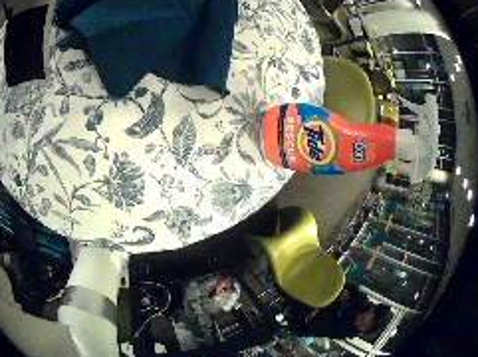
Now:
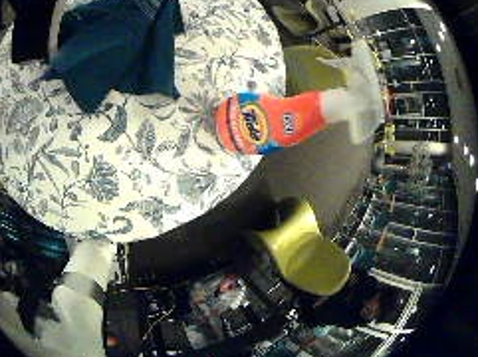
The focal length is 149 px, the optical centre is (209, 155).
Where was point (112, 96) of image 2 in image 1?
[147, 80]
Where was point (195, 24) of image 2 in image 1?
[246, 16]
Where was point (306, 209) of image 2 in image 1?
[309, 221]
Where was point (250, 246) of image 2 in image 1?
[250, 251]
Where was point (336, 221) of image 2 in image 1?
[332, 234]
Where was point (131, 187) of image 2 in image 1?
[160, 194]
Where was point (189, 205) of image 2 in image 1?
[219, 216]
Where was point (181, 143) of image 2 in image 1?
[223, 148]
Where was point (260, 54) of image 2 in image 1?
[305, 61]
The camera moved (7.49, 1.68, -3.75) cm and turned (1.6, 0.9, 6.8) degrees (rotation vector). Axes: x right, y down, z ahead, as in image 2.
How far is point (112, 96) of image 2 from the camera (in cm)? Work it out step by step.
In image 1: (147, 80)
Lens distortion: too large to triangulate
Estimated depth ≈ 24.2 cm
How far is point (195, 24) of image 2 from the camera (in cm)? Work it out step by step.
In image 1: (246, 16)
Lens distortion: too large to triangulate
Estimated depth ≈ 29.2 cm
